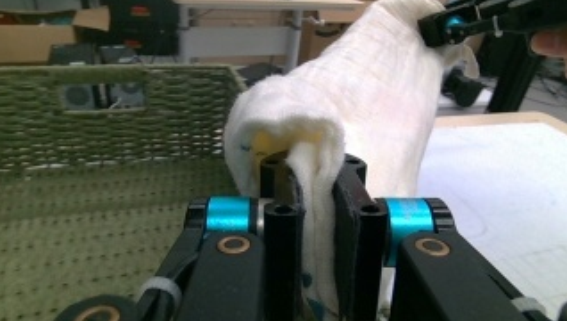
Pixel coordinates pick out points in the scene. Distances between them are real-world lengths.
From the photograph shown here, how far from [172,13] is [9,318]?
267.5cm

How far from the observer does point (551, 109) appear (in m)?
2.657

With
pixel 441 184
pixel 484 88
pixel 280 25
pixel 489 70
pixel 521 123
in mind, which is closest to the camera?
pixel 441 184

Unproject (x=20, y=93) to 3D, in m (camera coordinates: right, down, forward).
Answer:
(-0.254, -0.065, 0.364)

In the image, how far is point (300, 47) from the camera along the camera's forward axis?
8.568 feet

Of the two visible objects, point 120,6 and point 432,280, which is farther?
point 120,6

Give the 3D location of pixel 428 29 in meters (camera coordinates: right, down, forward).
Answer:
(0.107, -0.097, 0.291)

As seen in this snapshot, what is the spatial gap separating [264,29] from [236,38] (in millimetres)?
160

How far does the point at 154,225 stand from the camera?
0.357 meters

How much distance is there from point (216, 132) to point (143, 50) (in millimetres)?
2592

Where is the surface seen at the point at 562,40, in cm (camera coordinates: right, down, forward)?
(18.3, -7.9, 26.0)

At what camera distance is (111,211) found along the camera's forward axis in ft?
1.207

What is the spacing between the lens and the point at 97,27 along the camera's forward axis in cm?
229.0

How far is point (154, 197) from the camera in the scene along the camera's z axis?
1.291 ft

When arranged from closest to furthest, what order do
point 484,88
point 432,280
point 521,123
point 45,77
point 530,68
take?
point 432,280
point 45,77
point 521,123
point 530,68
point 484,88

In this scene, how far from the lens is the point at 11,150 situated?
15.33 inches

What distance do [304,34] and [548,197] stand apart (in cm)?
223.9

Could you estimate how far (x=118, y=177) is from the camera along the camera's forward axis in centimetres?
41.4

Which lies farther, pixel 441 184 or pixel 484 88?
pixel 484 88

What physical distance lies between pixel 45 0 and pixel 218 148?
2.987 meters

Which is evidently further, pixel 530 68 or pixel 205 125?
pixel 530 68

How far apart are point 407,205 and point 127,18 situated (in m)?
2.924

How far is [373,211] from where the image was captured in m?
0.083
